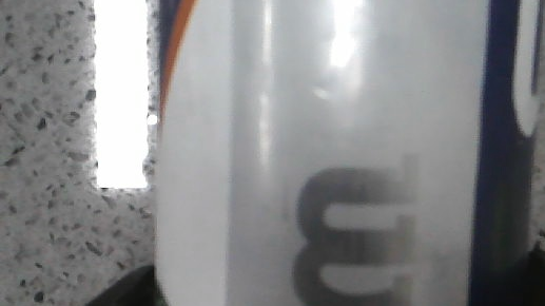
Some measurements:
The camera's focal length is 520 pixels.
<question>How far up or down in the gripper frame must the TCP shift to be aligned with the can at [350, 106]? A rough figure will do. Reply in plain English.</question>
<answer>Around 2 in up, I think.</answer>
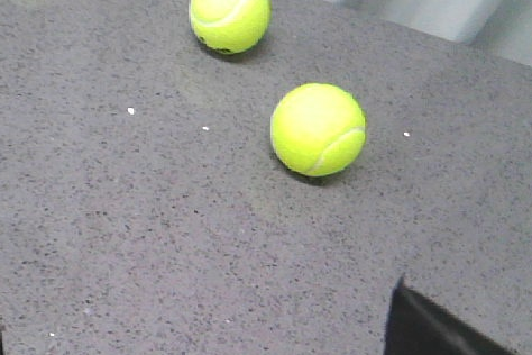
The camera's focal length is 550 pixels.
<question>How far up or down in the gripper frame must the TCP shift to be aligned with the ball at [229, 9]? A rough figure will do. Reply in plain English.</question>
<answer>Around 2 in up, I think.</answer>
